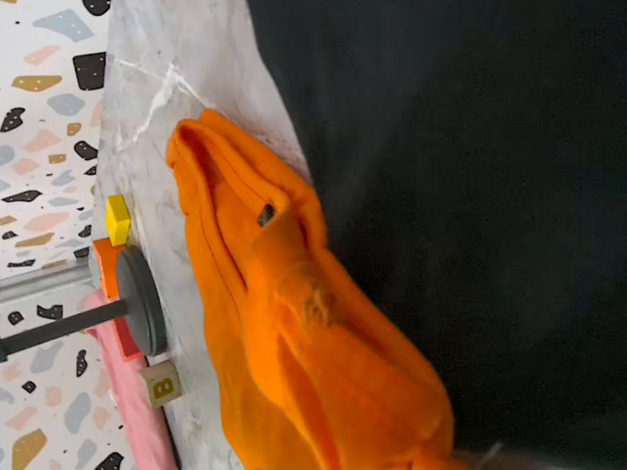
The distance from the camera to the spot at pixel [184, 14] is 27.7 centimeters.
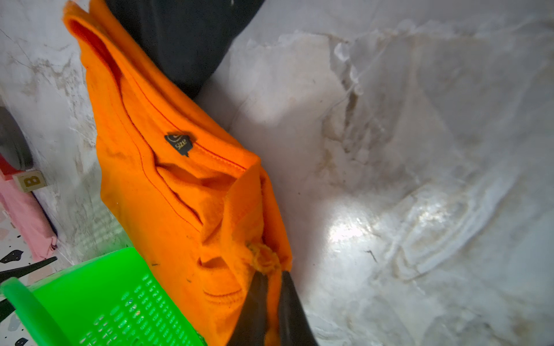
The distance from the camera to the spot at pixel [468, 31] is 7.2 centimeters.
